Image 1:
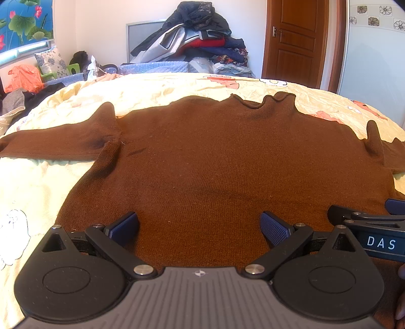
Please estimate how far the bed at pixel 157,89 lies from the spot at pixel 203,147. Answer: 29.0 cm.
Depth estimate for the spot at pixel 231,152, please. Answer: 21.6 cm.
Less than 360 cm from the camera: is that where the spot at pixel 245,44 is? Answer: Yes.
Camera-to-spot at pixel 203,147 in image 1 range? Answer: 22.5 cm.
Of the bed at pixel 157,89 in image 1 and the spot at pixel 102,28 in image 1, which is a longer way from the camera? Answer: The spot at pixel 102,28 in image 1.
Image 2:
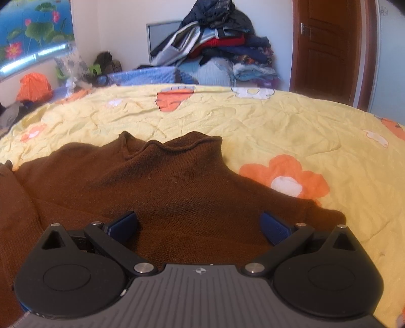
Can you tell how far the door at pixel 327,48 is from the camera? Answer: 145.2 cm.
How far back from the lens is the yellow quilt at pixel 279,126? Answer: 26.8 cm.
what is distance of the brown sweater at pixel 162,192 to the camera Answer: 16.5 cm.
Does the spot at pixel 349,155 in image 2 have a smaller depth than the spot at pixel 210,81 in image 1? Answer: Yes.
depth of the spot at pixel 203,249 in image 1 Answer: 12.6 cm.
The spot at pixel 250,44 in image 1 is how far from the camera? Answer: 193.7 cm.
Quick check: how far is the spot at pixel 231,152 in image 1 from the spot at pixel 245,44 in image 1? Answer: 236.6 cm.
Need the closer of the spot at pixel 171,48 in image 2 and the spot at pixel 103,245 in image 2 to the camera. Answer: The spot at pixel 103,245 in image 2.
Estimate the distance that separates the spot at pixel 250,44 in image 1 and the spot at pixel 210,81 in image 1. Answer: 200.8 cm.
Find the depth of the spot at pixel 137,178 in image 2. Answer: 17.9 cm.
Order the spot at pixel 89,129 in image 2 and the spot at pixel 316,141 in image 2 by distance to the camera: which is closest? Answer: The spot at pixel 316,141 in image 2.
